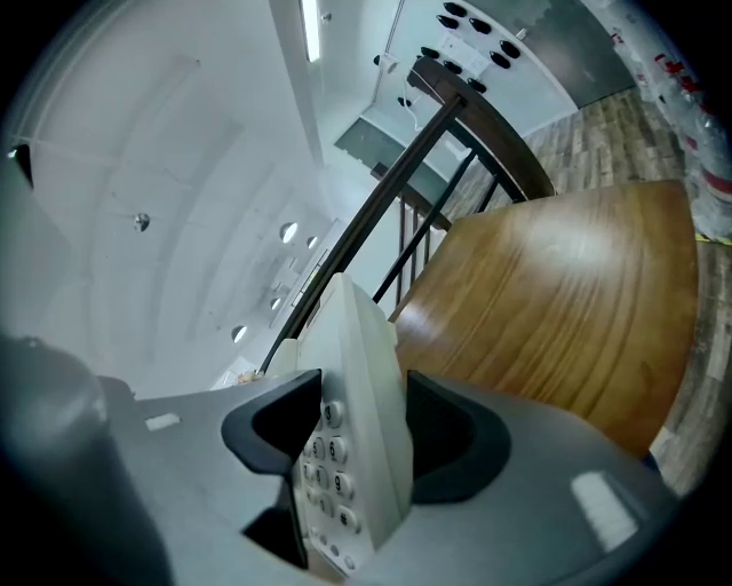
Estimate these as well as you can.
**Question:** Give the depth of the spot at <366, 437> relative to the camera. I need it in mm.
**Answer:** I'd estimate 61 mm.

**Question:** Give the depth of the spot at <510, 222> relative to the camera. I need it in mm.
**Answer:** I'd estimate 356 mm.

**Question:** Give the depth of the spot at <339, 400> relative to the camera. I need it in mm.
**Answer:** I'd estimate 79 mm.

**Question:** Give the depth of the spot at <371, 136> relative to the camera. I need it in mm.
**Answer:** I'd estimate 3203 mm.

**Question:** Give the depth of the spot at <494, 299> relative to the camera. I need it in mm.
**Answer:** I'd estimate 308 mm.

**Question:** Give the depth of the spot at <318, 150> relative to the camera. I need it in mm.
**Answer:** I'd estimate 2541 mm.

